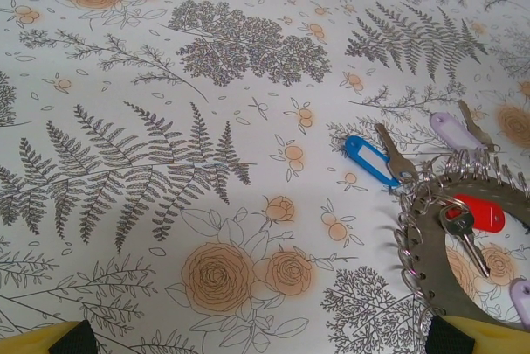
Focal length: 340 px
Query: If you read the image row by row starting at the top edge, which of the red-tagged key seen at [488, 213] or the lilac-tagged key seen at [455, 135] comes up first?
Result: The lilac-tagged key.
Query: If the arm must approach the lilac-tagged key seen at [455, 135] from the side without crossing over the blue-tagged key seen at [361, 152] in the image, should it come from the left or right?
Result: Right.
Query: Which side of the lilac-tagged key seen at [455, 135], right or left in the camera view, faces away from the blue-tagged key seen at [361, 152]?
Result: Right.
